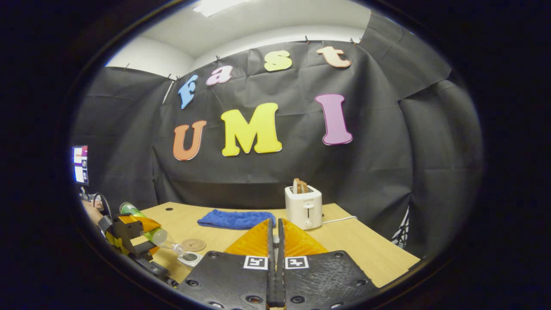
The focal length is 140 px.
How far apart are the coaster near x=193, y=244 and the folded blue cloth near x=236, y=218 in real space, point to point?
0.263 m
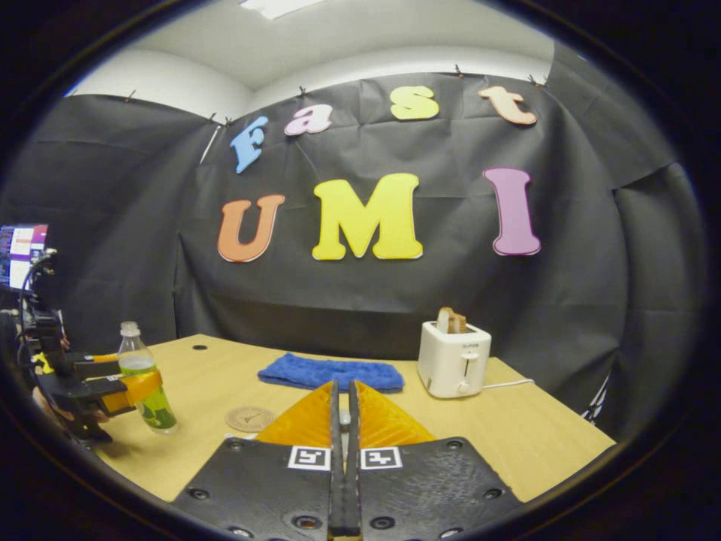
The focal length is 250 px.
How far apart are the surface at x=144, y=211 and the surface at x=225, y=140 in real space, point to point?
0.667 m
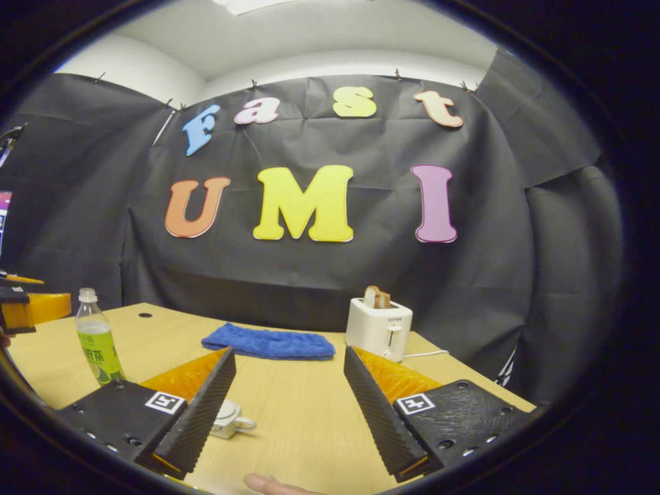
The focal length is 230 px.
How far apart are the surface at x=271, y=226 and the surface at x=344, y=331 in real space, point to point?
0.496 m
